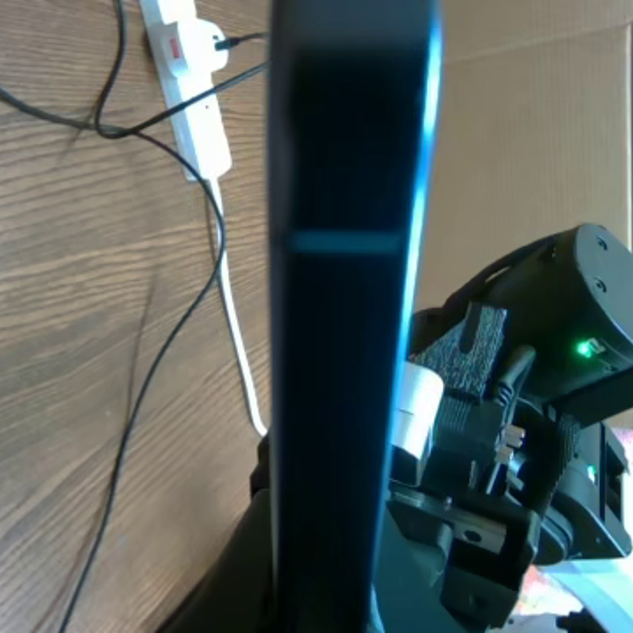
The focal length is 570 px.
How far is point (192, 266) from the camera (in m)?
0.613
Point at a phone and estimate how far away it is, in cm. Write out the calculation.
Location: (352, 264)
Opposite edges: (271, 314), (408, 317)
Size in pixels = sqrt((408 - 271)^2 + (317 - 314)^2) = 137 px
Real size: about 1.1 cm
Depth = focal length * real size / size in pixels = 570 * 1.1 / 137 = 4.6 cm
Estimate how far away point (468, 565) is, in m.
0.205
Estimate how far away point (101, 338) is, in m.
0.499
